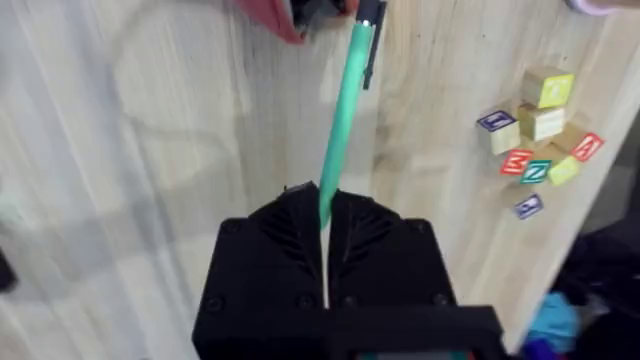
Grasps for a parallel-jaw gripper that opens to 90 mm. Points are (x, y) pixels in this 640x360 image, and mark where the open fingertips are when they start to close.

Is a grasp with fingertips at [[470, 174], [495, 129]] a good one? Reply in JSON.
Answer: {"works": false, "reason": "finger_hits_object"}

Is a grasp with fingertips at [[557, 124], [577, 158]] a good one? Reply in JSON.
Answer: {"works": true}

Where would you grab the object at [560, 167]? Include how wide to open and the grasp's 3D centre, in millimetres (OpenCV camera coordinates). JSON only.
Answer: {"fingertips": [[507, 180], [529, 140]], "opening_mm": 52, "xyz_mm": [221, -16, 417]}

